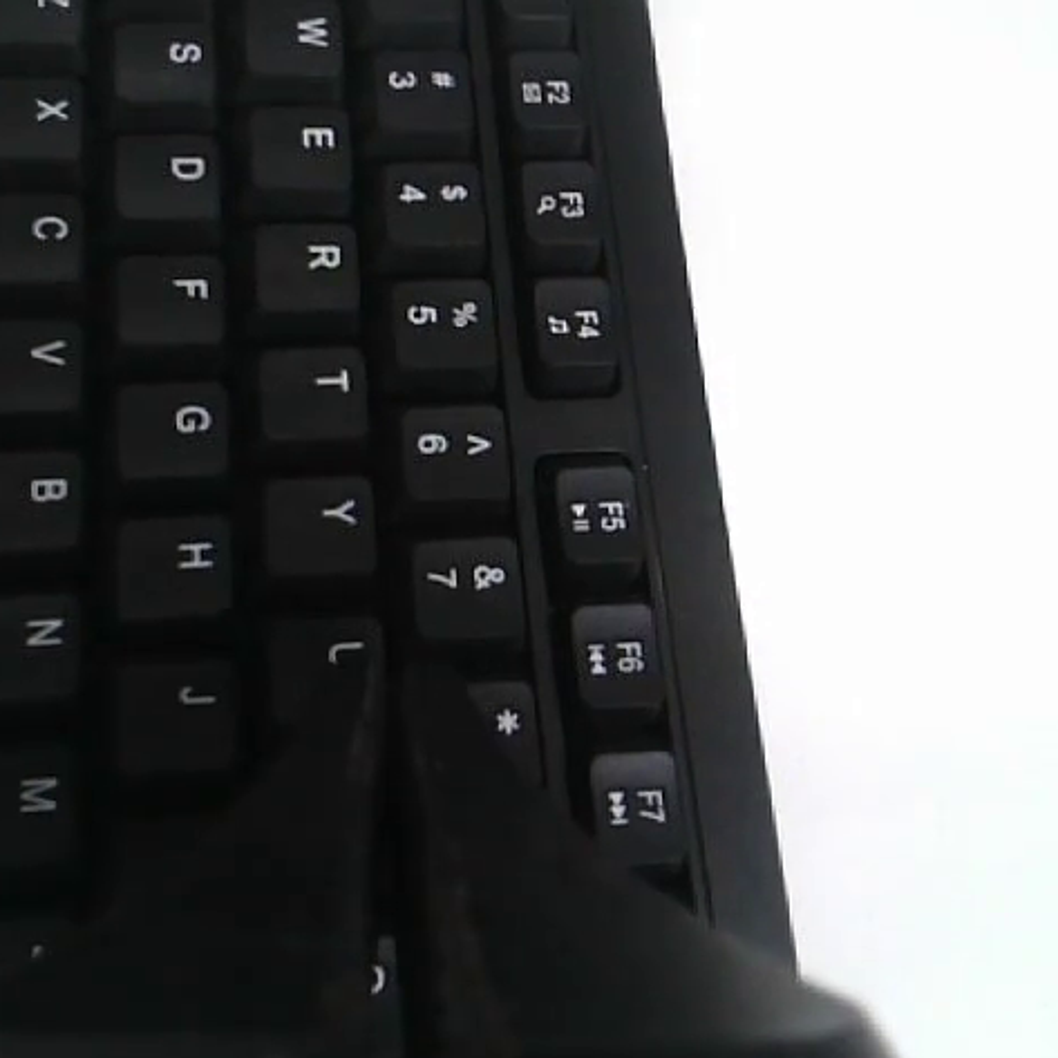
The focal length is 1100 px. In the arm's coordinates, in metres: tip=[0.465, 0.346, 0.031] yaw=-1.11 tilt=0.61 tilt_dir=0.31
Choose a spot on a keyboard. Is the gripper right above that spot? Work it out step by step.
Keyboard: at (157, 363)
Going straight down, the gripper lands at: (371, 796)
Gap right in the picture ~ -0.030 m
Gap up in the picture ~ 0.056 m
Picture right, in the arm's axes = (cos(yaw), sin(yaw)) = (cos(-1.11), sin(-1.11)) = (0.445, -0.896)
Picture up, in the arm's axes = (-sin(yaw), cos(yaw)) = (0.896, 0.445)
Move = gap right * picture right + gap up * picture up = -0.030 * (0.445, -0.896) + 0.056 * (0.896, 0.445) = (0.037, 0.052) m
Goal = tip + move = (0.465, 0.346) + (0.037, 0.052) = (0.502, 0.398) m
Distance to move = sqrt(0.037**2 + 0.052**2) = 0.064 m
Lined up (within 0.02 m)? 0.064 >= 0.02, so no
